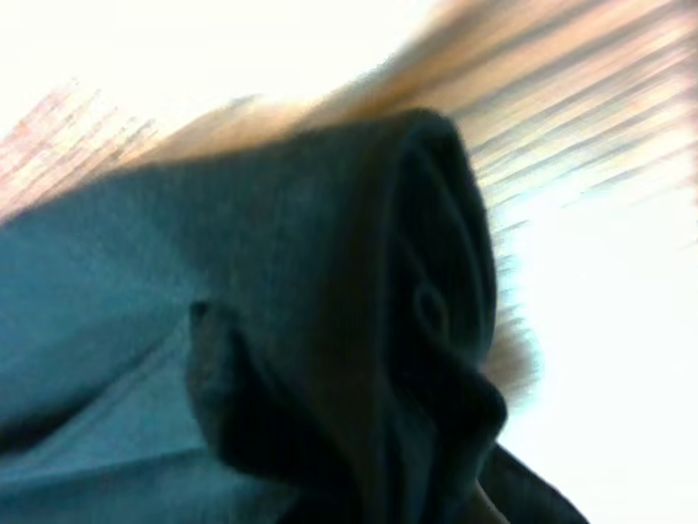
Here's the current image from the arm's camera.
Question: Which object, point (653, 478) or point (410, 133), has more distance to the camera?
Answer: point (653, 478)

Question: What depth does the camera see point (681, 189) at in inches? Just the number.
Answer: 4.3

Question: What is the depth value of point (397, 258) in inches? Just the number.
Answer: 4.6

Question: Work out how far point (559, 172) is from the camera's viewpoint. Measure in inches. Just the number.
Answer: 4.4

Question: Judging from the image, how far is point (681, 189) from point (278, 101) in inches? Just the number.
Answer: 4.0

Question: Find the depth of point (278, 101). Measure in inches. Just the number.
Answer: 4.5

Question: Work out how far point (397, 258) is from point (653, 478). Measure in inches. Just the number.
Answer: 5.1

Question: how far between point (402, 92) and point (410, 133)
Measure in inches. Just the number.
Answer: 0.4

